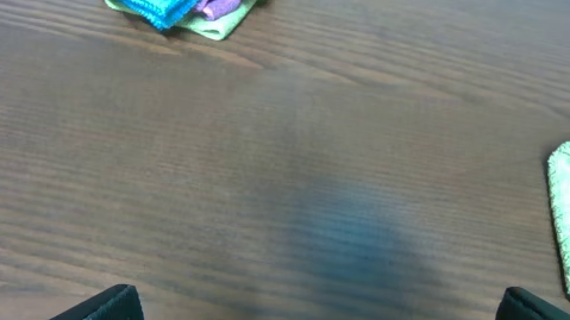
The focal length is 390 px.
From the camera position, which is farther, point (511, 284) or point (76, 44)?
point (76, 44)

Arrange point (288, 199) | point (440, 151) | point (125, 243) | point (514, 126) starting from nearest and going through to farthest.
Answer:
point (125, 243)
point (288, 199)
point (440, 151)
point (514, 126)

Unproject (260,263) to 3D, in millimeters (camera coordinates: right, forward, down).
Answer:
(-13, 207, 55)

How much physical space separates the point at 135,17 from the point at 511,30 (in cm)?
34.6

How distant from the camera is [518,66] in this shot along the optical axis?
0.33 metres

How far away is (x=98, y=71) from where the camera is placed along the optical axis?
0.28 m

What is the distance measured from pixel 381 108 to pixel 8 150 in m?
0.24

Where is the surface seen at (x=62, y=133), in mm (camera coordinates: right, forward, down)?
(-135, 246, -16)

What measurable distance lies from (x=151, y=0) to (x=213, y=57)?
5.6 cm

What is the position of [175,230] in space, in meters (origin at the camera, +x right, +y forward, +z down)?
(-0.059, 0.215, 0.038)

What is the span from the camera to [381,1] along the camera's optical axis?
0.37 meters

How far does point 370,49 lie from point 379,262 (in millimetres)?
190

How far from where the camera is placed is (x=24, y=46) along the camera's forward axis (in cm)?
28.8

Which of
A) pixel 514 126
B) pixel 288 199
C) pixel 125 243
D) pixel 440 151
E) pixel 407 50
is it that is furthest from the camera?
pixel 407 50

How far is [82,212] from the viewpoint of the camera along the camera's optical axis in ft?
0.71

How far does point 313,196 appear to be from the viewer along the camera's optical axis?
0.769ft

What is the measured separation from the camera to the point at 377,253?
0.707 ft

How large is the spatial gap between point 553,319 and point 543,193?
22.0 centimetres

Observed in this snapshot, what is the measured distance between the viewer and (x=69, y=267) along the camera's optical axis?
198mm

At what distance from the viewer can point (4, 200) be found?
0.22m

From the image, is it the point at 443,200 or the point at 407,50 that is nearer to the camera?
the point at 443,200

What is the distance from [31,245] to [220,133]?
11.8cm

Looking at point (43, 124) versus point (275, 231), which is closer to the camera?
point (275, 231)
